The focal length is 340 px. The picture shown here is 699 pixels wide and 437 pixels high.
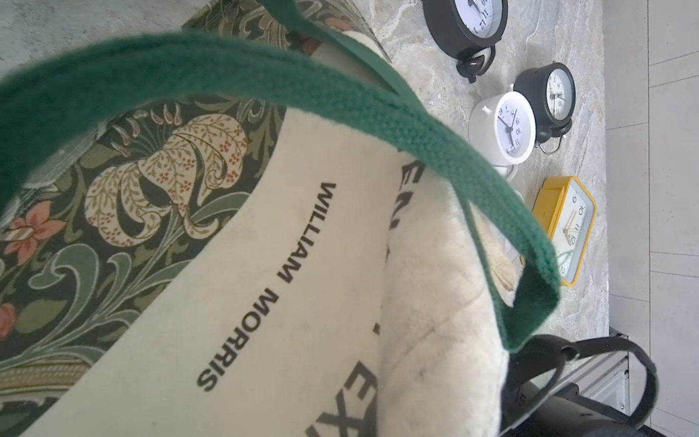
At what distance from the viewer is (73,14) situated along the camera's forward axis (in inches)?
10.04

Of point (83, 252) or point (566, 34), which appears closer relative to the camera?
point (83, 252)

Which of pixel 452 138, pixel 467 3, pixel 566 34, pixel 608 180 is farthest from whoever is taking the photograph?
pixel 608 180

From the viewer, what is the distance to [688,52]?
1.617 ft

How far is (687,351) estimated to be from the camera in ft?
1.797

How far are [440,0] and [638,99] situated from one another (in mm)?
475

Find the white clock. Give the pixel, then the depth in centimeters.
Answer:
(509, 129), 43.2 centimeters

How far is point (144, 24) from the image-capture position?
27.2 cm

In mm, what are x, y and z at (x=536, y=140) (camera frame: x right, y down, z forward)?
(283, -110, 476)

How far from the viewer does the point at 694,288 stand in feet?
1.726

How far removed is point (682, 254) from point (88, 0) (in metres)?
0.849

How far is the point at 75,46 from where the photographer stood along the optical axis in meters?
0.256

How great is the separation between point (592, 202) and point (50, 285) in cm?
66.6

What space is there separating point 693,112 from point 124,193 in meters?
0.775

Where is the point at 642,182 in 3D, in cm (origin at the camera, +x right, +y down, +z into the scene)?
(55.6, -6.4, 57.5)

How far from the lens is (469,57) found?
0.409 meters

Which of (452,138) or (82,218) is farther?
(82,218)

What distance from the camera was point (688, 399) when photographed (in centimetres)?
55.6

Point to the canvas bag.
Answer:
[154, 375]
